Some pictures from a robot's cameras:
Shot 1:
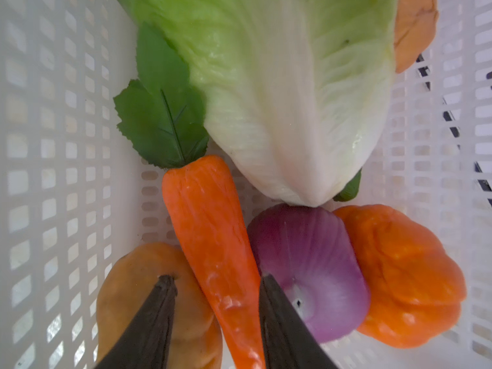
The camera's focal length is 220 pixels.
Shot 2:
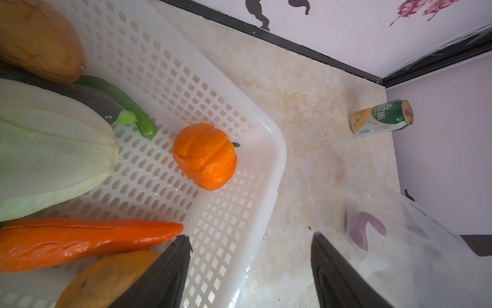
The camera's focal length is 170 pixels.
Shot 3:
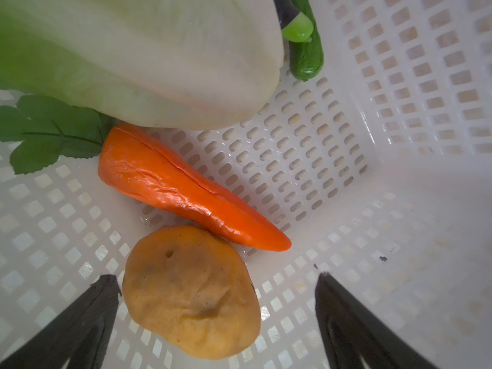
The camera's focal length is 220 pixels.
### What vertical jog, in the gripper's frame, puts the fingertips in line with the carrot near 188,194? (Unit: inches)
0.4 inches up

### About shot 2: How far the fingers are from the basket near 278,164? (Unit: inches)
4.4 inches

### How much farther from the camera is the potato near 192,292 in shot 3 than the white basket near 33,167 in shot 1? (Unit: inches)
1.8 inches

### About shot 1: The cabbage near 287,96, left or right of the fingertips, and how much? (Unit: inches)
1.1 inches right

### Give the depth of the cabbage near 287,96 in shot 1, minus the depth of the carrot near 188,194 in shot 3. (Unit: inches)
-2.1 inches

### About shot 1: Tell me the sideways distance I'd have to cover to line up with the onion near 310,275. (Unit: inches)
1.9 inches right

